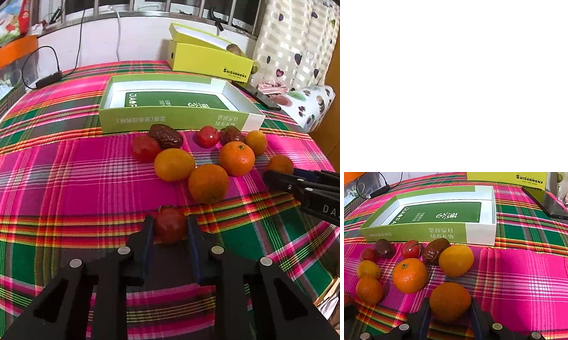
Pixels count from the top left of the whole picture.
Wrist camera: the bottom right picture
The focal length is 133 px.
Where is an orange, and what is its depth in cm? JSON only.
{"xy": [450, 301], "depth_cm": 10.0}
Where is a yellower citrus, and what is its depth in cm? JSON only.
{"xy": [456, 260], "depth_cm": 13.5}
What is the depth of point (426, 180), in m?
0.463
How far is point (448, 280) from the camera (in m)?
0.152
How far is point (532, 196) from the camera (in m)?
0.248
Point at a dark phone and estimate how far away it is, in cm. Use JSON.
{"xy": [546, 204], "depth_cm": 21.4}
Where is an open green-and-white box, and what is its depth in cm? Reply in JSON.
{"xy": [480, 233], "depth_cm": 16.2}
